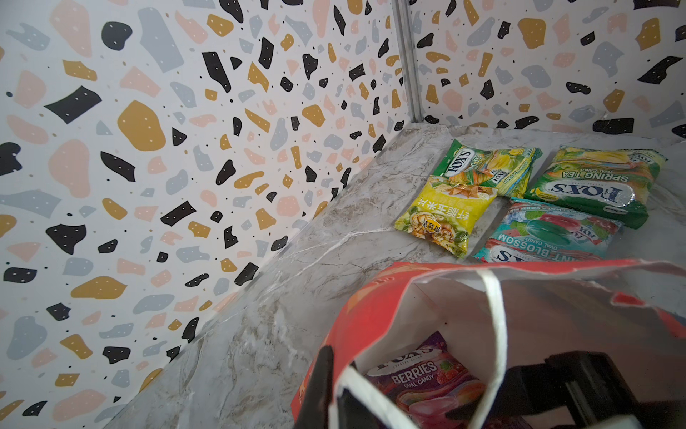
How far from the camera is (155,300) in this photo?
0.45m

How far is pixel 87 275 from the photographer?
0.38m

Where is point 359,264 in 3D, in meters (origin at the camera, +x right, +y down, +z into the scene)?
(0.041, 0.069, 0.461)

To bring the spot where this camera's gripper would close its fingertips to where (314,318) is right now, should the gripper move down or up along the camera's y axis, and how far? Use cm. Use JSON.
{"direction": "down", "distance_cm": 10.1}

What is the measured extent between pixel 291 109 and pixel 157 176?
27.9 centimetres

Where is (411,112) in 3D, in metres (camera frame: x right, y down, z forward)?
(0.234, -0.338, 0.762)

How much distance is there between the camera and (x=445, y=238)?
40.2cm

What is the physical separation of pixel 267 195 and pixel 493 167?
1.510 feet

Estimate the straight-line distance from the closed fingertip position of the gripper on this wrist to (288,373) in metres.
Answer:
0.34

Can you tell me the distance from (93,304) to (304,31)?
59.7cm

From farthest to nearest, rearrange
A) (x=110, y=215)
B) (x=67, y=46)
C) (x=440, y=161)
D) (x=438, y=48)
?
(x=438, y=48) > (x=440, y=161) > (x=110, y=215) > (x=67, y=46)

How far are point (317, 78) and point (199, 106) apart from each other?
25.5cm

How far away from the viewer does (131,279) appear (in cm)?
41.6

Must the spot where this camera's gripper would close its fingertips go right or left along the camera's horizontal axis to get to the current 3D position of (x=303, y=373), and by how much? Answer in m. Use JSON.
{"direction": "left", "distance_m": 0.052}

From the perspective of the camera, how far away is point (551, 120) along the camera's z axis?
54.7cm

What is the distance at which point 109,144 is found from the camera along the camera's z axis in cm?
35.0

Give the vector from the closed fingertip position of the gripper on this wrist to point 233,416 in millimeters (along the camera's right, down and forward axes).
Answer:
(-160, 220, 271)

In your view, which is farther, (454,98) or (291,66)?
(454,98)

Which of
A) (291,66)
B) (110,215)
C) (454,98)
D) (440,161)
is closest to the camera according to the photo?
(110,215)

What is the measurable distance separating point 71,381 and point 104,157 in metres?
0.36

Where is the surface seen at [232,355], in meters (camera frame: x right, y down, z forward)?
(-0.192, 0.218, 0.435)

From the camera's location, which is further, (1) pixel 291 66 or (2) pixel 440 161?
(2) pixel 440 161

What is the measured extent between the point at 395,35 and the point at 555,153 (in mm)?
467

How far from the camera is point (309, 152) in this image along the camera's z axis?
0.57 m

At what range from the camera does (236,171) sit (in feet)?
1.57

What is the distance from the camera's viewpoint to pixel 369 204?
22.12 inches

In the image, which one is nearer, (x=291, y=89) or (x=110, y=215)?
(x=110, y=215)
